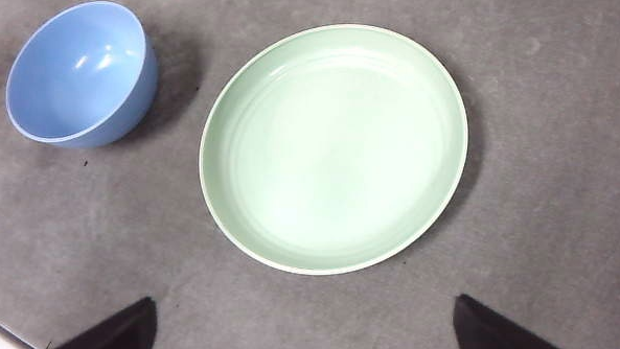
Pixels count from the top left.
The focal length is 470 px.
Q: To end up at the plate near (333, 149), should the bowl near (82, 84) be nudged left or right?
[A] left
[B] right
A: B
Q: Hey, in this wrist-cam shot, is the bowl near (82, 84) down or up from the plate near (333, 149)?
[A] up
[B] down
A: A
